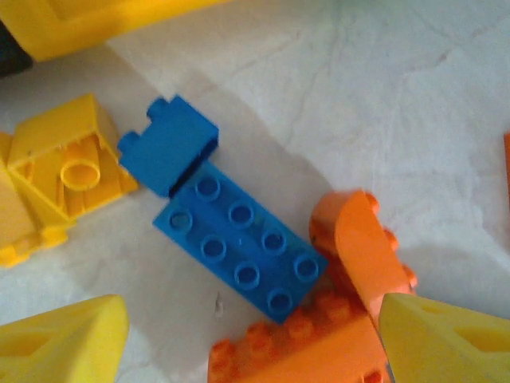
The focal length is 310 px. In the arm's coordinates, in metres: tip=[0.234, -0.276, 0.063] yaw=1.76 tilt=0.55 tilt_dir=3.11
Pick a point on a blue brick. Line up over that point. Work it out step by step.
Blue brick: pixel (217, 223)
Spot straight below the gripper: (244, 292)
Gap right in the image ≈ -0.010 m
Gap up in the image ≈ 0.025 m
Image right, in the arm's axes = (cos(yaw), sin(yaw)) = (cos(1.76), sin(1.76)) = (-0.188, 0.982)
Image up, in the arm's axes = (-sin(yaw), cos(yaw)) = (-0.982, -0.188)
Move = gap right × image right + gap up × image up = -0.010 × (-0.188, 0.982) + 0.025 × (-0.982, -0.188) = (-0.023, -0.015) m
Goal = tip + move = (0.234, -0.276) + (-0.023, -0.015) = (0.211, -0.291) m
Length of the move = √((-0.023)² + (-0.015)²) = 0.027 m
Already lined up (within 0.02 m)? 0.027 ≥ 0.02, so no
